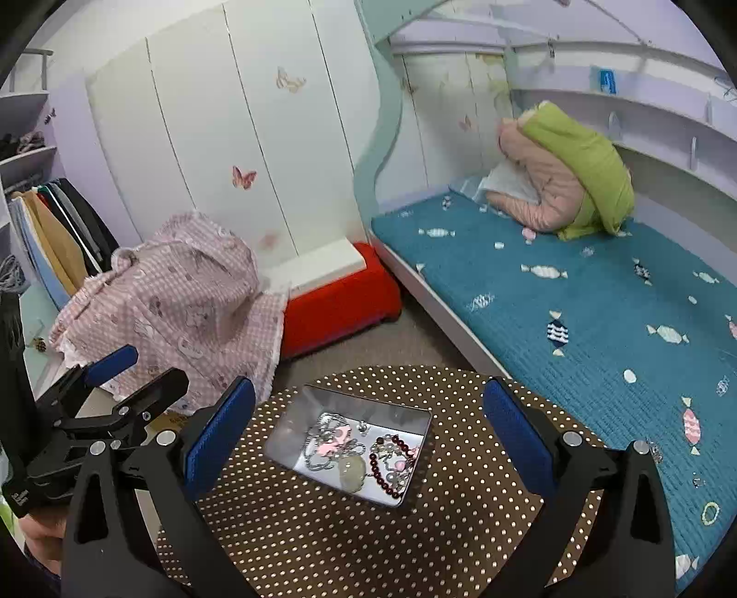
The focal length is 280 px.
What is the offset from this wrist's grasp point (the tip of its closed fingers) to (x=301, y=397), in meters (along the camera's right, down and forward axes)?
(-0.074, 0.069, 0.159)

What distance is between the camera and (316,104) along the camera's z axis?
1.079m

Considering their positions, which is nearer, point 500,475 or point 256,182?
point 500,475

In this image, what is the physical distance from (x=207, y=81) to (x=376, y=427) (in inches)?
57.10

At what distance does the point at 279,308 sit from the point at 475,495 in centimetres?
108.9

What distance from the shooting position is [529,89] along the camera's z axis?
3.710ft

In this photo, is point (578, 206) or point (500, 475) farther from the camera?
point (578, 206)

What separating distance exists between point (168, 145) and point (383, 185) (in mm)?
1114

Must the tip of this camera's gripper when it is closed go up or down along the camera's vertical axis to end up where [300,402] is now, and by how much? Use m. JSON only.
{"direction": "down", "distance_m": 0.075}

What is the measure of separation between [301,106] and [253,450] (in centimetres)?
133.6

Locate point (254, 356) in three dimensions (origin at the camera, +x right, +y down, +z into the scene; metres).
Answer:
(-0.444, 0.223, 1.039)

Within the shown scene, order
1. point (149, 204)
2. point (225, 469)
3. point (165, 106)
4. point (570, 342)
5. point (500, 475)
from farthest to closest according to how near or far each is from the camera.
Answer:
point (149, 204) → point (165, 106) → point (570, 342) → point (225, 469) → point (500, 475)

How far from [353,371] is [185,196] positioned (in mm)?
1261

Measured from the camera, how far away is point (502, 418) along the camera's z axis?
0.303 ft

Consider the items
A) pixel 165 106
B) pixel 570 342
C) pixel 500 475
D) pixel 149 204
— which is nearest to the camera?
pixel 500 475

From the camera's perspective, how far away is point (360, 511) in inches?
8.94

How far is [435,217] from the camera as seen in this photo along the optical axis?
4.319ft

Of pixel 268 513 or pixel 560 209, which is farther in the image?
pixel 560 209

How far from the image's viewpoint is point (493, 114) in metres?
1.328

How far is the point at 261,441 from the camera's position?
316 millimetres

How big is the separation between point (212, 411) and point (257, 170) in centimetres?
134.7

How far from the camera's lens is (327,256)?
1.351m

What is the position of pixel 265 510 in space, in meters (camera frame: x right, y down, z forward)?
(-0.115, 0.237, 0.239)

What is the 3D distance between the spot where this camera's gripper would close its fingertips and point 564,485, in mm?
96

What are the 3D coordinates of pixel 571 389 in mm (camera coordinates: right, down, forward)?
(470, 207, 510)

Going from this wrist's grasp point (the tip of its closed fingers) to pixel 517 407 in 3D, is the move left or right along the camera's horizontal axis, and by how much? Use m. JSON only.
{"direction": "right", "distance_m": 0.051}

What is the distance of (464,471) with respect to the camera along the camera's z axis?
0.236m
